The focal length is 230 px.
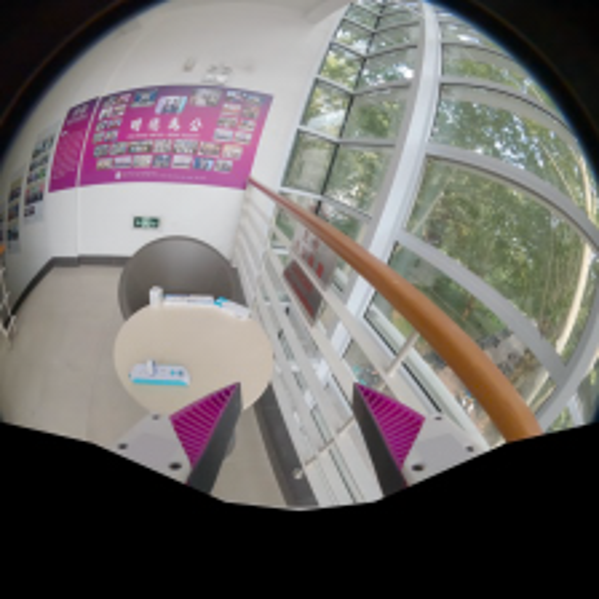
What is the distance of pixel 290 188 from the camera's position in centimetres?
259.4

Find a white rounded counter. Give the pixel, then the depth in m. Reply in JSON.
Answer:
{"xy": [193, 335], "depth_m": 0.789}

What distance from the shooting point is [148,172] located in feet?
5.984

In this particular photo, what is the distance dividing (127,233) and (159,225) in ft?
1.462

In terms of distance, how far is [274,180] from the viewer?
8.025 ft

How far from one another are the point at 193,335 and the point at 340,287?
1.950 metres

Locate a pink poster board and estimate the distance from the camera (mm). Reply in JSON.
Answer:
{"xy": [183, 135], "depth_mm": 1739}

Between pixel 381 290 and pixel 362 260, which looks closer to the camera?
pixel 381 290

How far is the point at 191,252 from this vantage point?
1437mm

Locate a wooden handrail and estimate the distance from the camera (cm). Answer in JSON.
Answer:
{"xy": [402, 308], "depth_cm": 44.1}

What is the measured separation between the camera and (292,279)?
1.073 m

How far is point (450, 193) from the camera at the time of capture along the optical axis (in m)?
1.193

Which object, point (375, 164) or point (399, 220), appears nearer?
point (399, 220)

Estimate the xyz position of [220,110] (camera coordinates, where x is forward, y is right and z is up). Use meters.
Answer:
(1.723, -0.827, 1.960)

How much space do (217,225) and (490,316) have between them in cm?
272.1

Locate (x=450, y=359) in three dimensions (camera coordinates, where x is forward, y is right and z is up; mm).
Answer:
(323, 253, -102)

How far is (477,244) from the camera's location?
1.060m

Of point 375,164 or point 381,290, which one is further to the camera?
point 375,164

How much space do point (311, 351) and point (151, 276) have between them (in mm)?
2073

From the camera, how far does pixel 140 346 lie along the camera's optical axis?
653 millimetres
